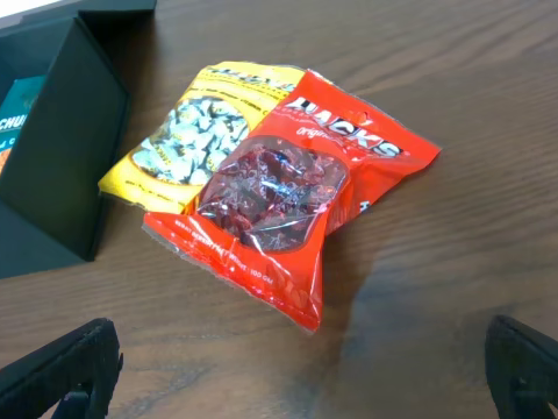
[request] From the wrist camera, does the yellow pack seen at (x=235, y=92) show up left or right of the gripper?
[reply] Left
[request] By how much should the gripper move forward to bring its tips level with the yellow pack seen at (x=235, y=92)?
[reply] 0.22 m
